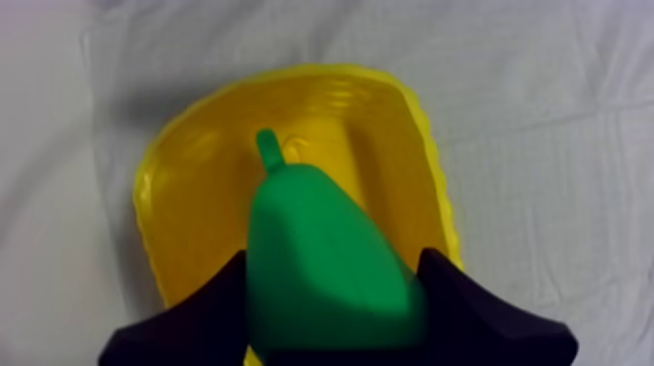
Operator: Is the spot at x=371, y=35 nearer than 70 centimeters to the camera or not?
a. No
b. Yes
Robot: b. Yes
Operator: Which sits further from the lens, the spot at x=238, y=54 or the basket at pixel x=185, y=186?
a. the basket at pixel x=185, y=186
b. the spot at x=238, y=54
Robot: b. the spot at x=238, y=54
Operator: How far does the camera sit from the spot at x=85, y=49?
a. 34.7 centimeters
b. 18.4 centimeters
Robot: a. 34.7 centimeters
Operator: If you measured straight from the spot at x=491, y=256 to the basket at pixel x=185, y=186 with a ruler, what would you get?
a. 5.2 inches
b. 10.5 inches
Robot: b. 10.5 inches
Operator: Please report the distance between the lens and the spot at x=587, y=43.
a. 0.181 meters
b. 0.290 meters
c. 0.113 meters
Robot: b. 0.290 meters
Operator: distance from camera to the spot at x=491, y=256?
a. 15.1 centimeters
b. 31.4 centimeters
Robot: b. 31.4 centimeters
